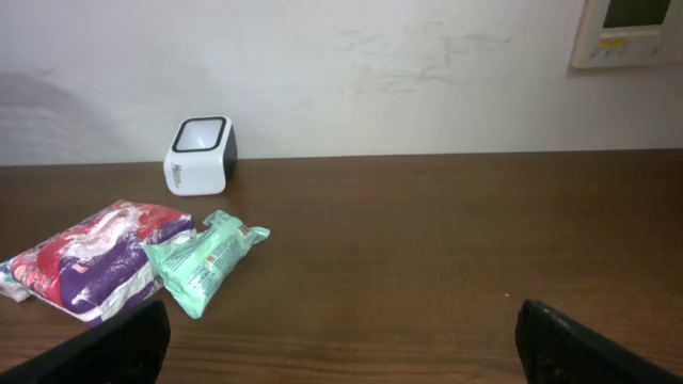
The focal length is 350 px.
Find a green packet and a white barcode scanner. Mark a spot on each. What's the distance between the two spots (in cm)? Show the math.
Green packet: at (193, 265), depth ≈ 32.1 cm
White barcode scanner: at (200, 161), depth ≈ 50.7 cm
Offset across the image ≈ 13.1 cm
Depth offset = 50.7 − 32.1 = 18.6 cm
Straight-line distance = √(offset across the image² + depth offset²) = √(13.1² + 18.6²) = 22.8 cm
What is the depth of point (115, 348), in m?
0.074
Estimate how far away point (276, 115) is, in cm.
61.2
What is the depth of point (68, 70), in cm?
59.4
